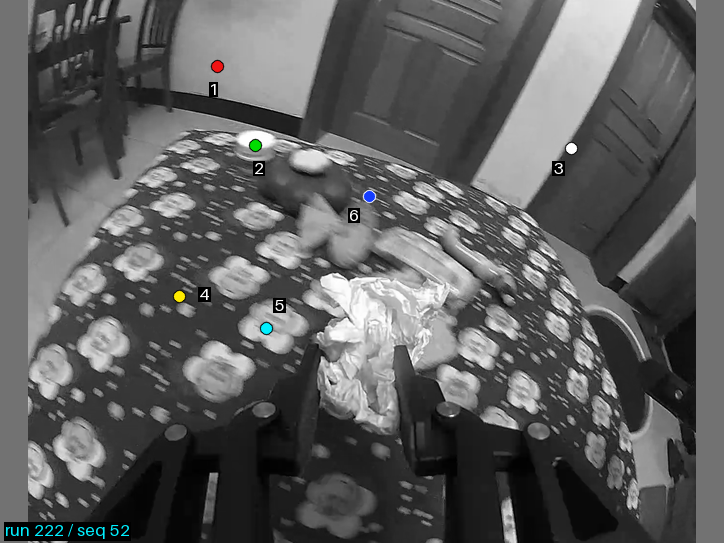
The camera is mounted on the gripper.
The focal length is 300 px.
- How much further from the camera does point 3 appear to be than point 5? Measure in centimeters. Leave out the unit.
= 99.8
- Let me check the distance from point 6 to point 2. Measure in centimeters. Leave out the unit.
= 13.5
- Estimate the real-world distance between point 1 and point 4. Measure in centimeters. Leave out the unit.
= 180.6
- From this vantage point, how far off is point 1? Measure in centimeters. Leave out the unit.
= 130.0
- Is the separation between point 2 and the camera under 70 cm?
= Yes
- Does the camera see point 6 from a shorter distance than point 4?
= No
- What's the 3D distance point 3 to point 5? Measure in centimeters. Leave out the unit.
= 167.7
